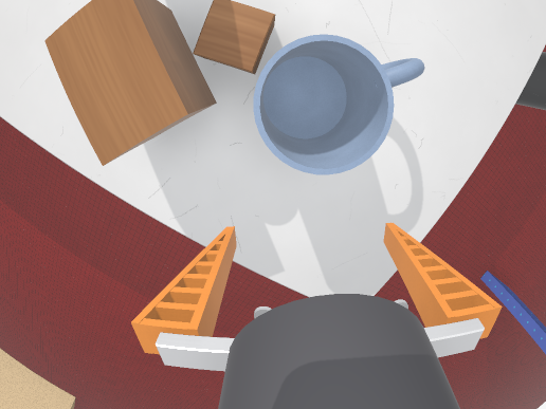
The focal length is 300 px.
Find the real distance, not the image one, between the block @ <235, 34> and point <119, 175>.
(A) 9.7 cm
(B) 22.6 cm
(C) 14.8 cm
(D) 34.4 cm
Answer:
C
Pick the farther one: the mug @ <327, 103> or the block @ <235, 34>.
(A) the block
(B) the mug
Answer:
B
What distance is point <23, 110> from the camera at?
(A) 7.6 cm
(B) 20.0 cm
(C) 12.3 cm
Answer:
B
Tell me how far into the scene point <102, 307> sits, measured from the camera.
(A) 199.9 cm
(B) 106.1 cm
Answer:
B
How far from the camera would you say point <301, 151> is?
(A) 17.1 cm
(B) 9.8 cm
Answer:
A
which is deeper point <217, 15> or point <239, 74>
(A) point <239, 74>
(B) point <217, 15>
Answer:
A
